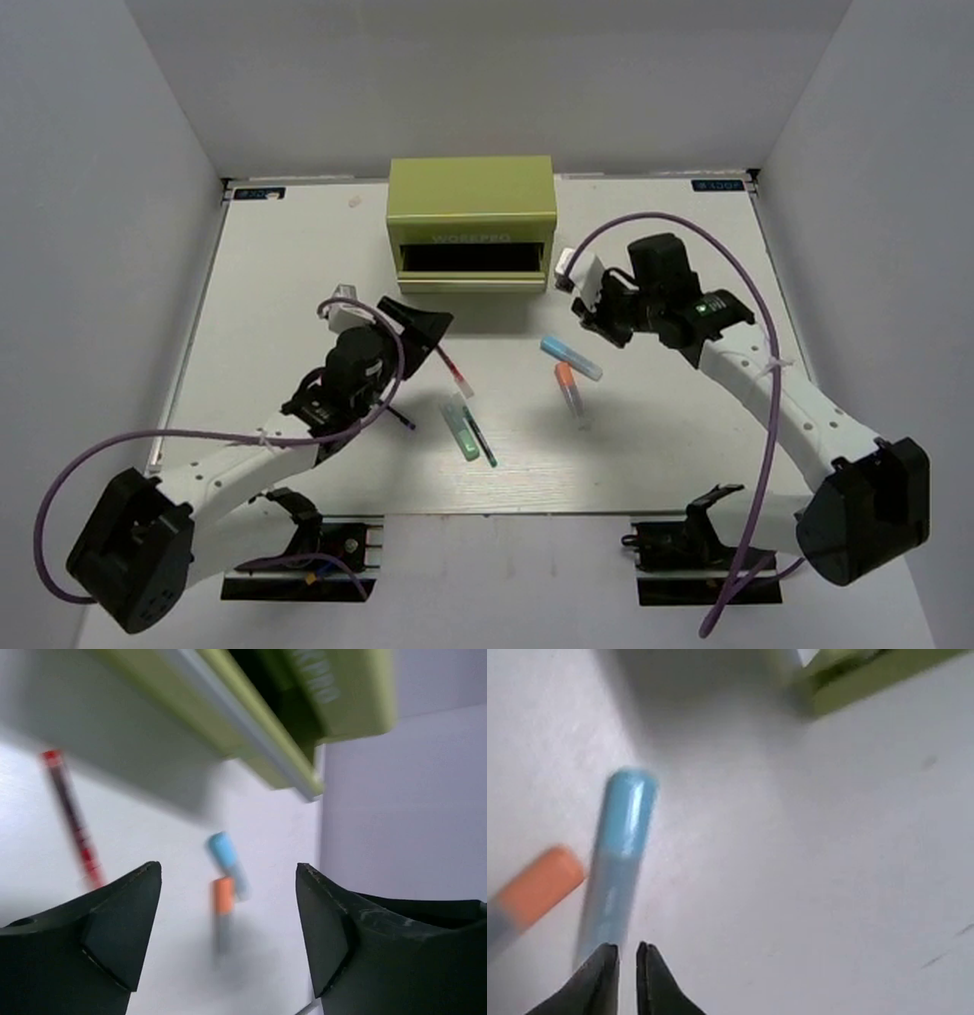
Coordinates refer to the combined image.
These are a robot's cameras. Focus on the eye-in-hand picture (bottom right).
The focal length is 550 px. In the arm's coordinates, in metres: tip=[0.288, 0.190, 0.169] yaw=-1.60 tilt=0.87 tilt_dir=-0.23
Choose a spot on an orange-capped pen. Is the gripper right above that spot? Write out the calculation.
Orange-capped pen: at (504, 913)
Going straight down, the gripper lands at: (572, 914)
Error right in the picture: about -0.035 m
Error up in the picture: about 0.002 m
Picture right, in the arm's axes = (cos(yaw), sin(yaw)) = (cos(-1.60), sin(-1.60)) = (-0.029, -1.000)
Picture up, in the arm's axes = (-sin(yaw), cos(yaw)) = (1.000, -0.029)
Move = error right * picture right + error up * picture up = -0.035 * (-0.029, -1.000) + 0.002 * (1.000, -0.029) = (0.003, 0.035) m
New position = tip + move = (0.288, 0.190) + (0.003, 0.035) = (0.291, 0.225) m
Length of the move = sqrt(0.003^2 + 0.035^2) = 0.035 m
Lined up (within 0.02 m)? 0.035 >= 0.02, so no
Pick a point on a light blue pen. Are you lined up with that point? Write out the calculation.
Light blue pen: at (620, 853)
Going straight down, the gripper lands at: (572, 914)
Error right in the picture: about 0.024 m
Error up in the picture: about 0.034 m
Picture right, in the arm's axes = (cos(yaw), sin(yaw)) = (cos(-1.60), sin(-1.60)) = (-0.029, -1.000)
Picture up, in the arm's axes = (-sin(yaw), cos(yaw)) = (1.000, -0.029)
Move = error right * picture right + error up * picture up = 0.024 * (-0.029, -1.000) + 0.034 * (1.000, -0.029) = (0.033, -0.025) m
New position = tip + move = (0.288, 0.190) + (0.033, -0.025) = (0.321, 0.165) m
Length of the move = sqrt(0.033^2 + (-0.025)^2) = 0.041 m
Lined up (within 0.02 m)? 0.041 >= 0.02, so no
